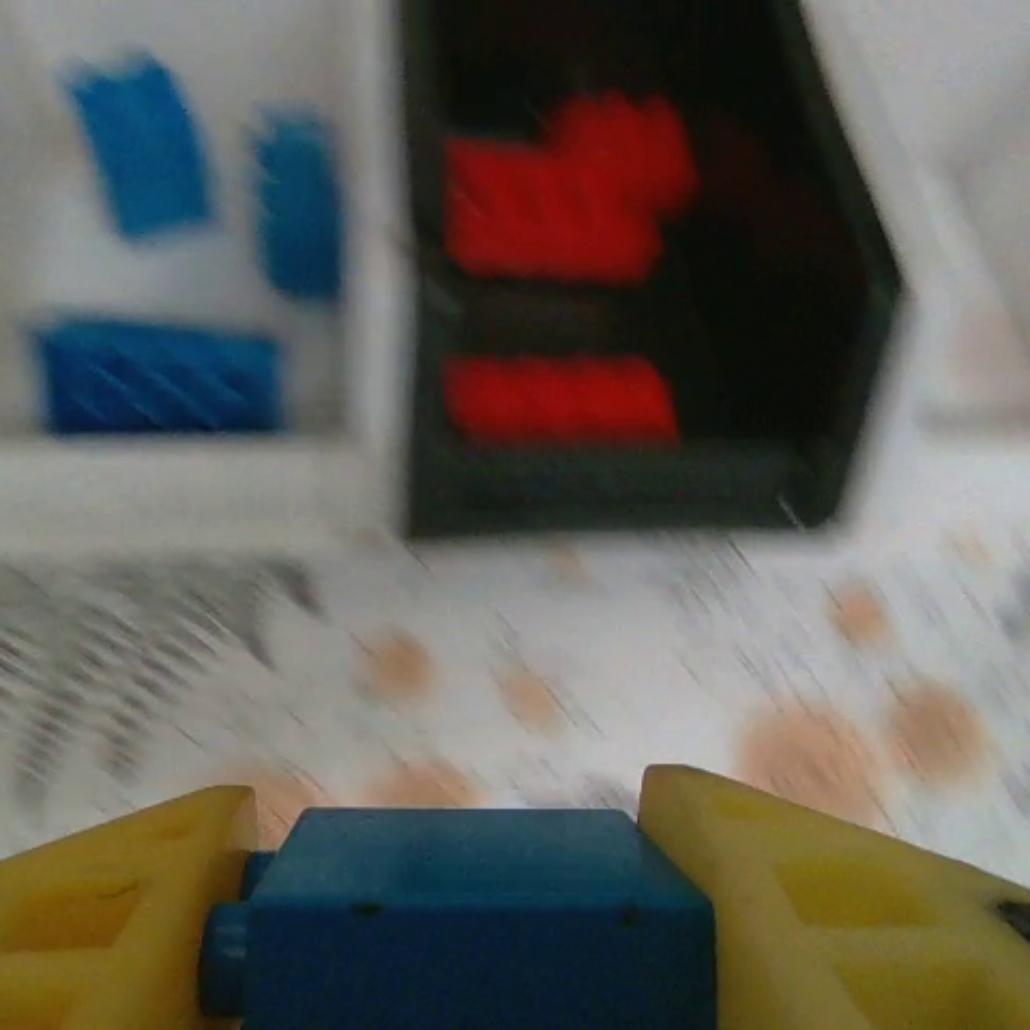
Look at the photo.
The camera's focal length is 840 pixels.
Operator: Someone told to hand over the right one of the glossy blue brick at x=142, y=129 and the blue lego at x=387, y=921, as seen in this photo, gives the glossy blue brick at x=142, y=129. Was that wrong?
Robot: yes
Operator: Looking from the camera, where would a wedge on the blue lego at x=387, y=921 stop it from drifting sideways into the glossy blue brick at x=142, y=129, left or right?
Robot: left
Operator: With y measured downward from the top of the image, whose center has the higher y number, the glossy blue brick at x=142, y=129 or the blue lego at x=387, y=921?
Robot: the blue lego
Operator: Sweeping a ruler's edge bottom-to-top across the picture, which object does it meet first, the blue lego at x=387, y=921 or the glossy blue brick at x=142, y=129?
Robot: the blue lego
Operator: Suppose a depth-based mist overlay is applied to the picture. Which of the blue lego at x=387, y=921 or the glossy blue brick at x=142, y=129 would be hidden less by the mist?
Robot: the blue lego
